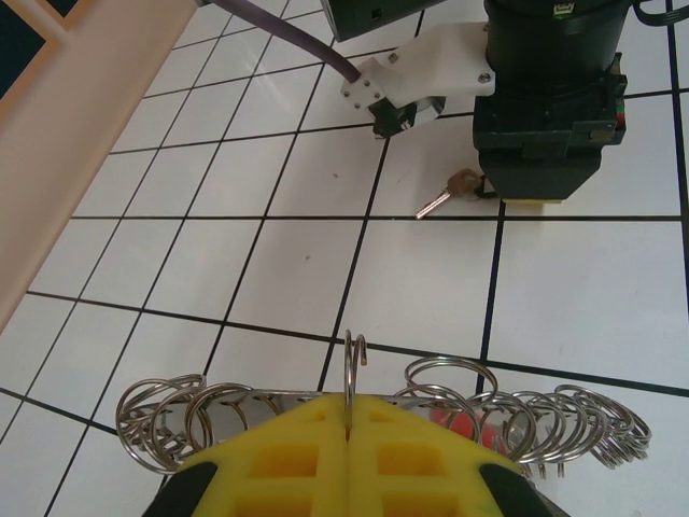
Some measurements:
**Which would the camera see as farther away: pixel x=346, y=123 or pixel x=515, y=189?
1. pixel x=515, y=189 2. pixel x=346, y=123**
2

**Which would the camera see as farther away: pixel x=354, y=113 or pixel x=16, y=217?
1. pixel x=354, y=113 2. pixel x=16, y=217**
2

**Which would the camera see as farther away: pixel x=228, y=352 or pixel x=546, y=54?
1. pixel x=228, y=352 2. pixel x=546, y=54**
1

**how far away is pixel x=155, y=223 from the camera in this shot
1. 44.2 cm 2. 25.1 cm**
1

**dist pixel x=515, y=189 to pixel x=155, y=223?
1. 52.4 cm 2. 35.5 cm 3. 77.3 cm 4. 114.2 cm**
2

